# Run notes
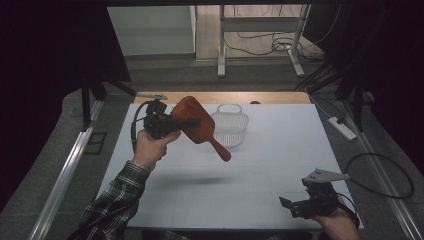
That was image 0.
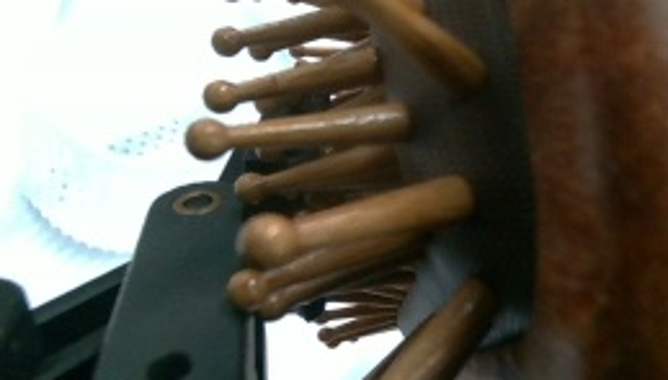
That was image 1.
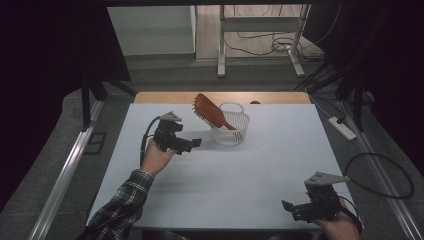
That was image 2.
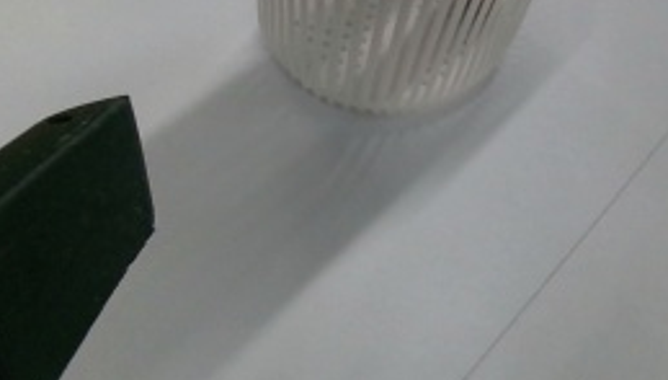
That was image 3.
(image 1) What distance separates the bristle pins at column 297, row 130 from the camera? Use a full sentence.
From where the picture was taken, the bristle pins at column 297, row 130 is about 3.2 inches away.
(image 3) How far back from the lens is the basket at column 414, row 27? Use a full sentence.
The basket at column 414, row 27 lies at roughly 7.9 inches from the camera.
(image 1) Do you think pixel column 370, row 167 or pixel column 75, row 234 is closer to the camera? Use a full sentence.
The nearer to the camera, of pixel column 370, row 167 and pixel column 75, row 234, is pixel column 370, row 167.
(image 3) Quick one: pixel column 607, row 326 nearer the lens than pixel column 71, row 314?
No
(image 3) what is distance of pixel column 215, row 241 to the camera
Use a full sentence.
Relative to the camera, pixel column 215, row 241 sits at a depth of 8.5 inches.
